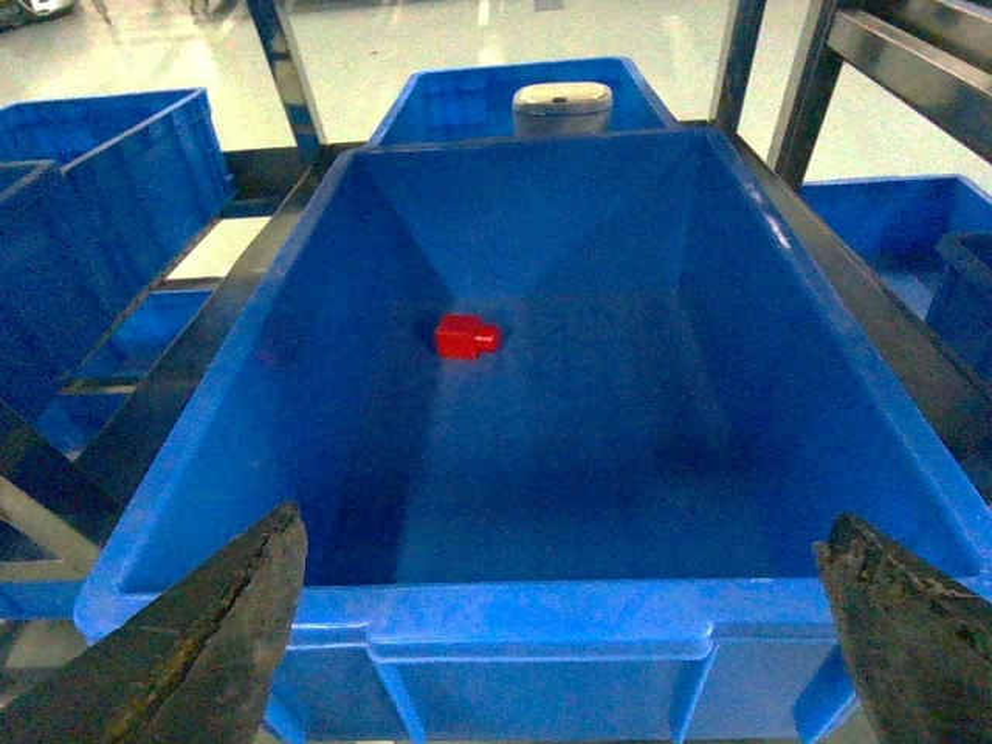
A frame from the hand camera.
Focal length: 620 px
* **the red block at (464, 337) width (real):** 6.4 cm.
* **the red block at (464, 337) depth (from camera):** 59.6 cm.
